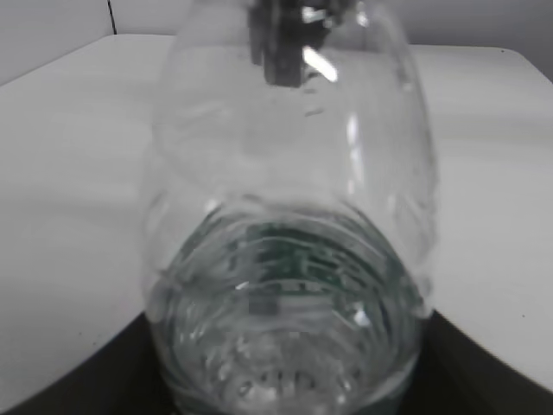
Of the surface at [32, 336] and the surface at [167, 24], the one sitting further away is the surface at [167, 24].
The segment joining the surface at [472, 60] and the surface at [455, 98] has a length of 5.0 inches.
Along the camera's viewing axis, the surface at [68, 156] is 13.0 inches out.
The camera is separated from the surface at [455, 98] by 16.3 inches.
